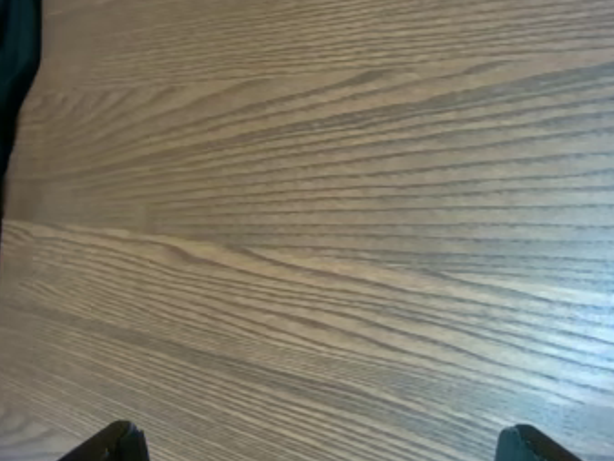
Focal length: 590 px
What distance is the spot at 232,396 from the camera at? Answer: 37.9 cm
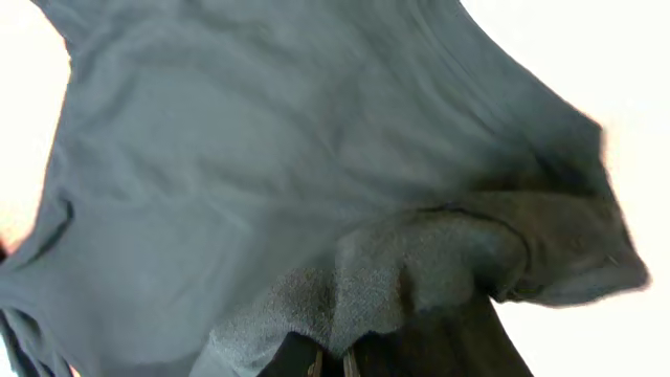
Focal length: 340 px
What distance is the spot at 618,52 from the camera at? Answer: 15.8 cm
